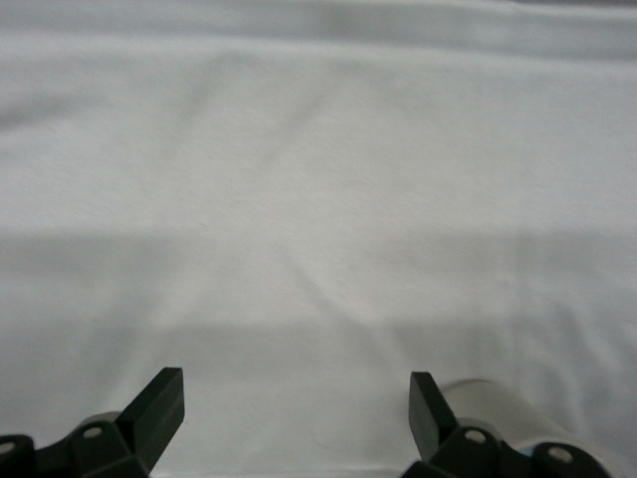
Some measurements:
how far ahead along the gripper direction is the cloth at pixel (302,203)
Answer:
4.6 inches.
